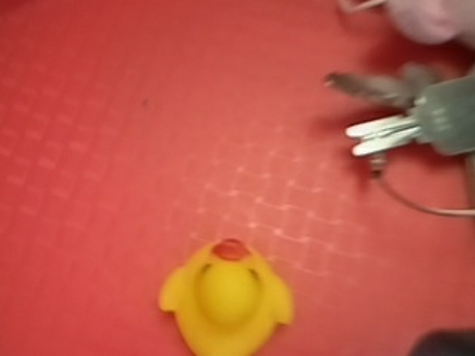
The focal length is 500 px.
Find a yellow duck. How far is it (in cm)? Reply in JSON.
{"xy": [229, 301], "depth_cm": 13.1}
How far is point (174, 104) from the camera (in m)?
0.16
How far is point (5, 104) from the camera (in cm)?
16.2
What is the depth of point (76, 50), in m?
0.17
